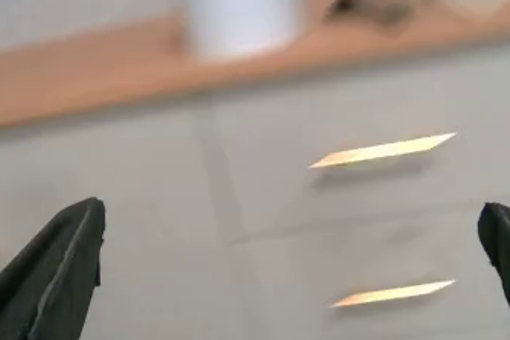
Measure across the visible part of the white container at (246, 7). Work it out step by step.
Physical size ≈ 14.0 cm
Edges: (183, 7), (300, 7)
Size in the image = 300 - 183 = 117 px
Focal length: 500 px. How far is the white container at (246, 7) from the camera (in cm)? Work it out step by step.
Distance = focal length × physical size / size in the image = 500 × 14.0 / 117 = 59.8 cm
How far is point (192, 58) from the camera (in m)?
0.64
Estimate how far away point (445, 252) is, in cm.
74.3
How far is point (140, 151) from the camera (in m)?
0.64
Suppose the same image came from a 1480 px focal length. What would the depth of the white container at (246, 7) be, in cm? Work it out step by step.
Distance = focal length × physical size / size in the image = 1480 × 14.0 / 117 = 177.1 cm
